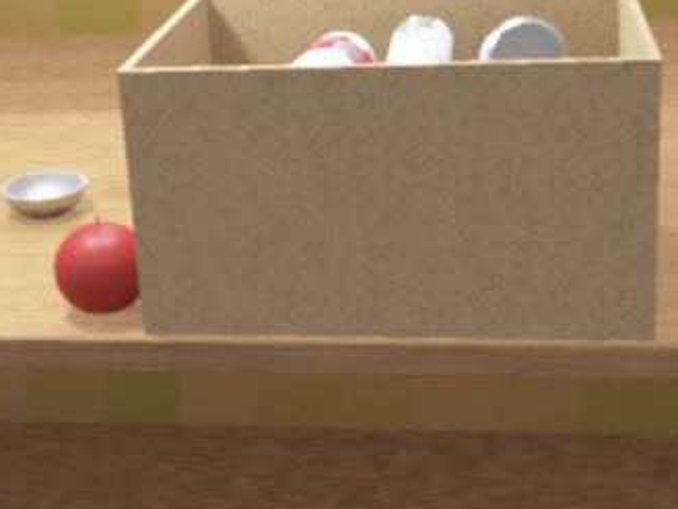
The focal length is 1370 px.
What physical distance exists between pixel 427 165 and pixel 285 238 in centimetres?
12.6

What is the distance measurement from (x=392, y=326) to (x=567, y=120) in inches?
8.40

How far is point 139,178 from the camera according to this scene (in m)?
1.054

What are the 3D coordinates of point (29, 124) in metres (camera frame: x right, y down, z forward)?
(-0.385, -0.161, 1.681)

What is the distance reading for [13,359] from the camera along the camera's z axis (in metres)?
1.120

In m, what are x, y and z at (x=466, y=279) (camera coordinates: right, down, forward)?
(0.097, 0.019, 1.055)

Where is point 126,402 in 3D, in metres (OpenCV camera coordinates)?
(-0.369, 0.258, 2.387)

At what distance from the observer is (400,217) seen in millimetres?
1041

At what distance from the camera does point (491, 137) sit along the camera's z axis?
3.310 ft

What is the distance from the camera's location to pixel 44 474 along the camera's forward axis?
7.401 ft

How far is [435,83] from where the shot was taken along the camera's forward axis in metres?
0.998

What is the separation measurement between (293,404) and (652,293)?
1.363 m

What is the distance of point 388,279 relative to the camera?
106.2cm

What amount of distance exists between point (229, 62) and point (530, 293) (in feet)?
1.384

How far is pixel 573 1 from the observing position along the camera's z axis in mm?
1254

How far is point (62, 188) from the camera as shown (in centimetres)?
140.5
